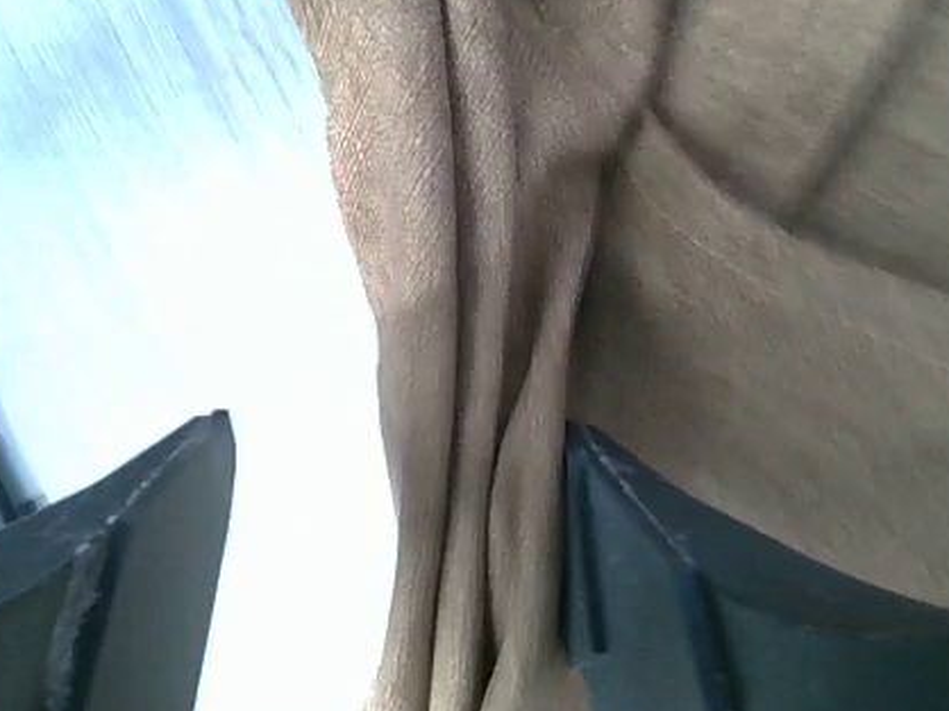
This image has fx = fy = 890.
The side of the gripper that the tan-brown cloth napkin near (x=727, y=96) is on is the right.
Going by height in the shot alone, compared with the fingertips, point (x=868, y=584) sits lower.
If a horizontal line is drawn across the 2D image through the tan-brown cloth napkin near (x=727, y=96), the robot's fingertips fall below it.
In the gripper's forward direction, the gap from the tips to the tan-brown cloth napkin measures 1.2 in.
